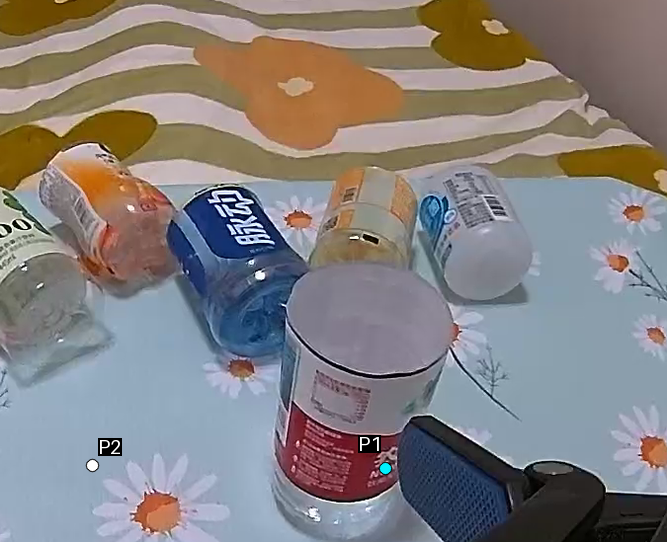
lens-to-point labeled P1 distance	0.300 m.
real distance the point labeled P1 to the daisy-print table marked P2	0.147 m.
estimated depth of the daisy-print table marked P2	0.342 m.
